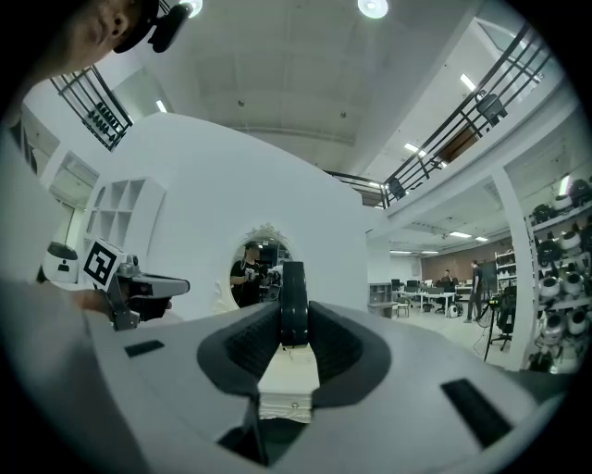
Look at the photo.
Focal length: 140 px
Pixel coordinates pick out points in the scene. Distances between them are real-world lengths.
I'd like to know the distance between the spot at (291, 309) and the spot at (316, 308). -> Just about 1.9 cm.
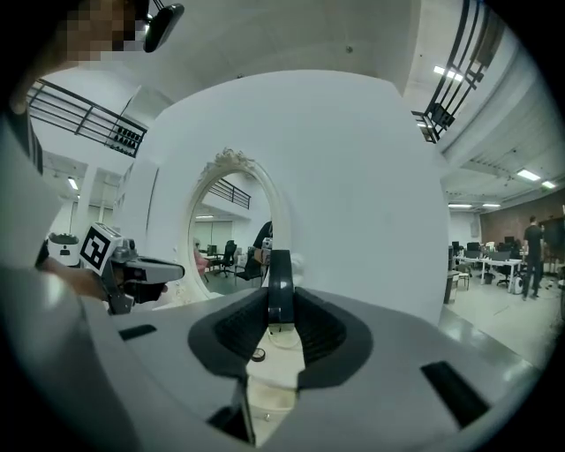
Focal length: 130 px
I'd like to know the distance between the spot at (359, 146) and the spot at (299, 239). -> Just about 38.5 cm.
